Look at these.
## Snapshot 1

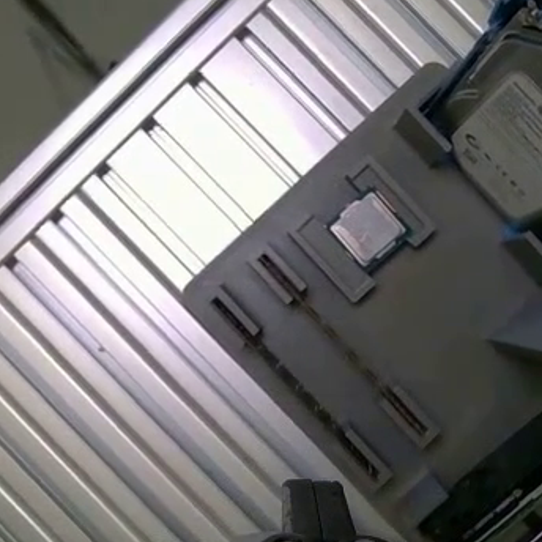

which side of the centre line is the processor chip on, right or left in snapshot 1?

Right

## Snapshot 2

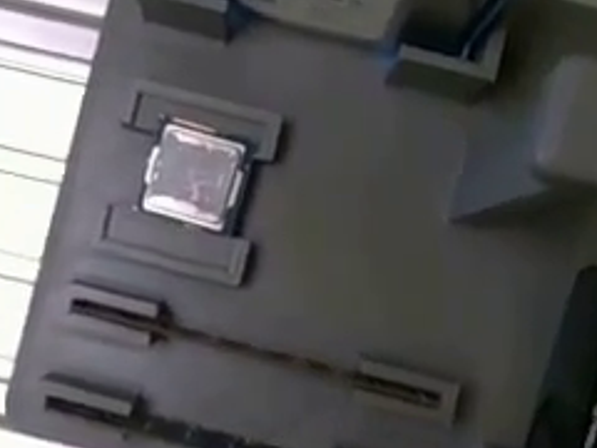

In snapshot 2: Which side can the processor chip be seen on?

Left

